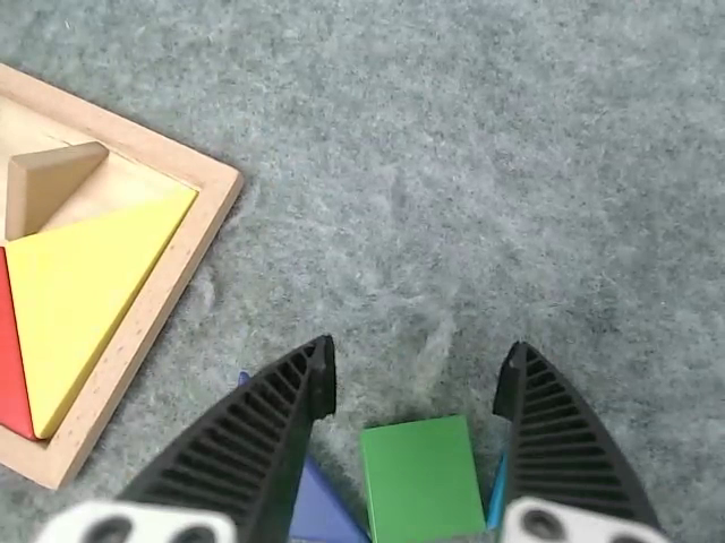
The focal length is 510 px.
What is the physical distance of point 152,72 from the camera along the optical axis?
220mm

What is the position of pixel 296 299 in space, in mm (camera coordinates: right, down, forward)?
(-23, 13, 196)

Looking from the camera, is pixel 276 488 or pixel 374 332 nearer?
pixel 276 488

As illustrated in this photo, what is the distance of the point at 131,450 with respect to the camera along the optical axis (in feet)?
0.603

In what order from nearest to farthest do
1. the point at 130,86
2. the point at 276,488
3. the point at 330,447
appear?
1. the point at 276,488
2. the point at 330,447
3. the point at 130,86

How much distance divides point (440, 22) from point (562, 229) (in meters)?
0.104

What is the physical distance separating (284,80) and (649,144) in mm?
152

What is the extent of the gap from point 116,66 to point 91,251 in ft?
0.281

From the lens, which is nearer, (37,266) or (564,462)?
(564,462)

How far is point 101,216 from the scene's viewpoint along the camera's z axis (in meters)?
0.196

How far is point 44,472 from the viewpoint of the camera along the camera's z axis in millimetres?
177

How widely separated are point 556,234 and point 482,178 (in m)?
0.036

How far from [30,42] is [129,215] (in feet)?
0.335

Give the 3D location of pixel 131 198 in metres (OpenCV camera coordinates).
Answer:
(-0.089, -0.027, 0.204)

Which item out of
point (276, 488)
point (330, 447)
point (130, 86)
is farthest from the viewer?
point (130, 86)

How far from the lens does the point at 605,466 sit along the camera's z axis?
8.9cm

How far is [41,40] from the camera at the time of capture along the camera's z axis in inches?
8.88

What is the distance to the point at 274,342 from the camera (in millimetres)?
192

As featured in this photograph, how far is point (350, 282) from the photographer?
197mm

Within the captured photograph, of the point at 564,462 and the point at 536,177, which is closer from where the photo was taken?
the point at 564,462

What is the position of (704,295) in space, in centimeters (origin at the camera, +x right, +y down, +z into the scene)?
(13.0, 1.1, 19.3)

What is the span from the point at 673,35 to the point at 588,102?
0.170ft

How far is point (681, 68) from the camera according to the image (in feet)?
0.713
